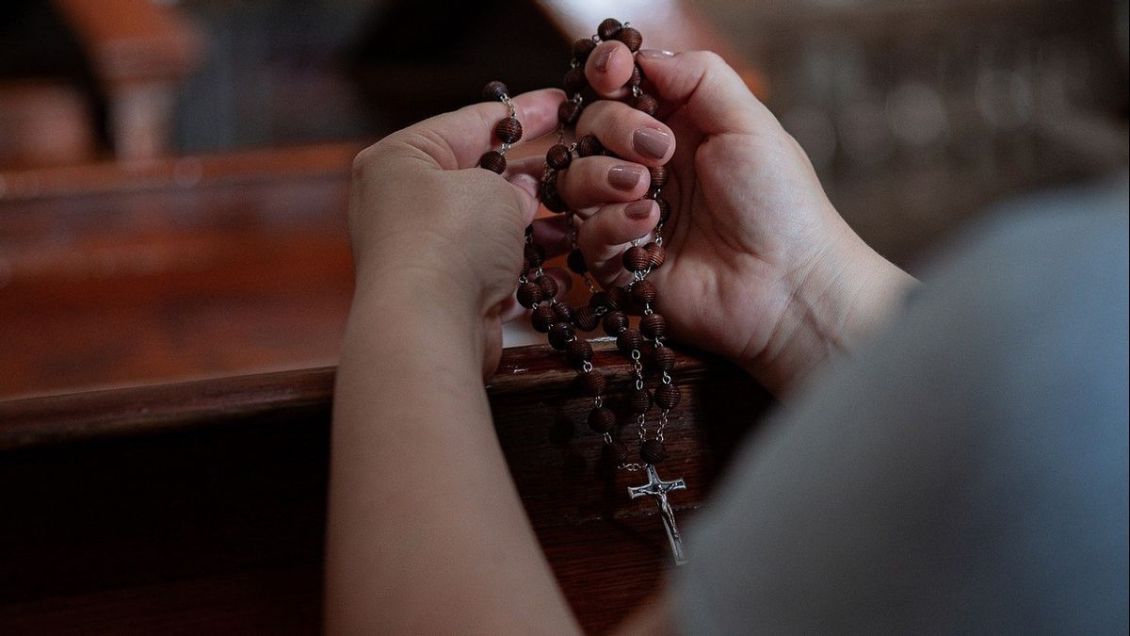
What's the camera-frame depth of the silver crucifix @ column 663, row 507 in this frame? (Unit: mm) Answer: around 611 millimeters
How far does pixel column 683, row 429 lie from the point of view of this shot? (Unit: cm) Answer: around 63.2 centimeters
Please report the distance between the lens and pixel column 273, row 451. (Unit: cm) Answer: around 58.2 centimeters
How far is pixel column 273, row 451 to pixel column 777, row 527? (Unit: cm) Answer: around 23.4 centimeters
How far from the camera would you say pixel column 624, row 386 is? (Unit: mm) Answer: around 623 millimeters
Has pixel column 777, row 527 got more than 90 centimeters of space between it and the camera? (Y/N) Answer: N
